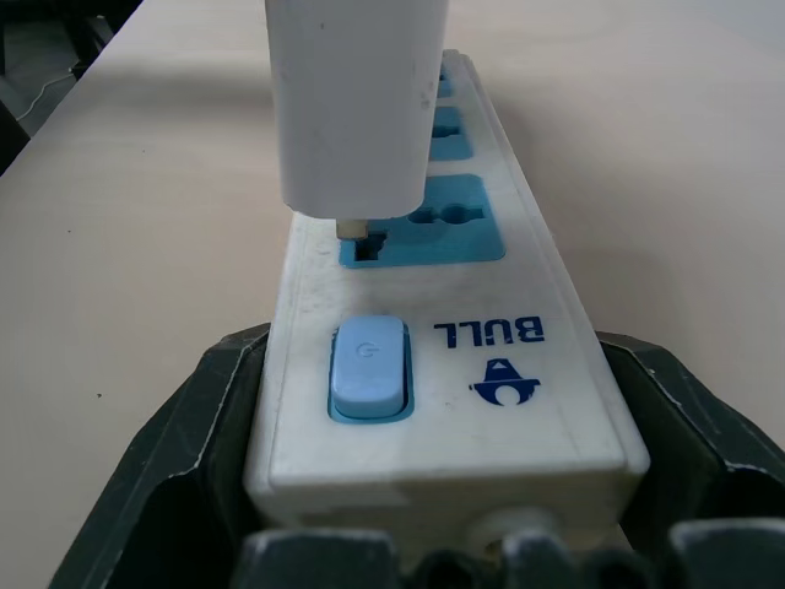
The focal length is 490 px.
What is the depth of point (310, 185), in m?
0.07
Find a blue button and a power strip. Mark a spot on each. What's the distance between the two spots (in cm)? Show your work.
Blue button: at (366, 383), depth ≈ 6.7 cm
Power strip: at (519, 436), depth ≈ 6.4 cm
Gap across the image ≈ 2.1 cm
Depth gap = 6.7 - 6.4 = 0.3 cm
Total distance = √(gap across the image² + depth gap²) = √(2.1² + 0.3²) = 2.1 cm
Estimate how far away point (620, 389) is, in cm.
7.3
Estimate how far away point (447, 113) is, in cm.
14.0
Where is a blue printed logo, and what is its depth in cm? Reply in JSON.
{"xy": [499, 373], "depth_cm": 7.1}
